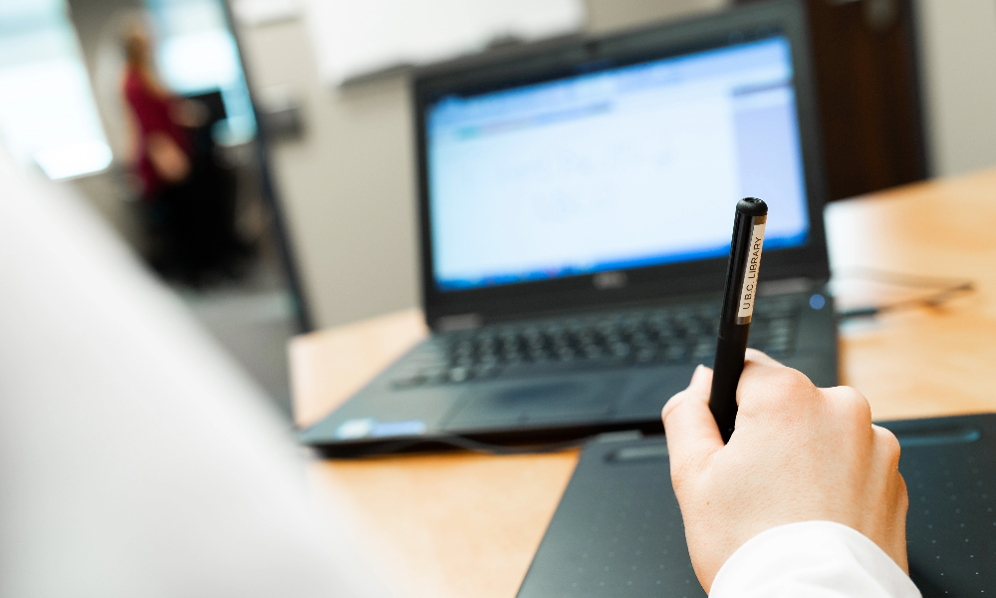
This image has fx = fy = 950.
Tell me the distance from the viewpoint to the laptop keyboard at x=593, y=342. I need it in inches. 25.1 inches, roughly.
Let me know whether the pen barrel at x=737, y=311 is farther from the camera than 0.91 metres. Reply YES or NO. NO.
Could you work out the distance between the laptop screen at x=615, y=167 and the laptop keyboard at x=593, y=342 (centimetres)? My estimate is 14.1 centimetres.
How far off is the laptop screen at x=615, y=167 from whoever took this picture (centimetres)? Maybe 70.0 centimetres.
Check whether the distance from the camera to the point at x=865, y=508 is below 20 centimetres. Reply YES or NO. NO.
